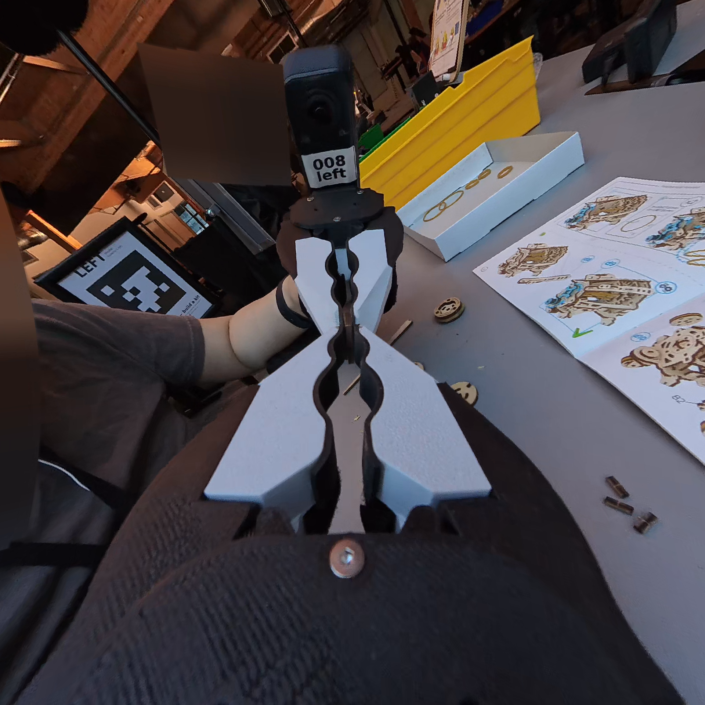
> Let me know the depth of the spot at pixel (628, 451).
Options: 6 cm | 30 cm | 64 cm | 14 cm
14 cm
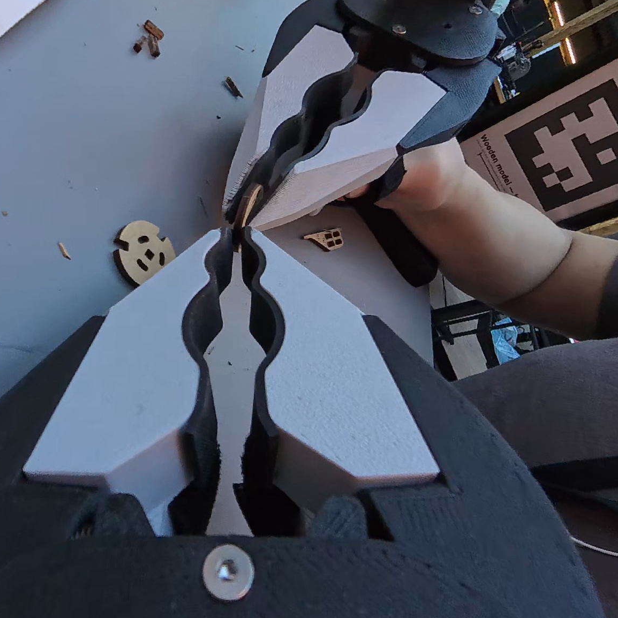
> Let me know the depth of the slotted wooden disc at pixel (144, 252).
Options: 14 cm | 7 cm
14 cm
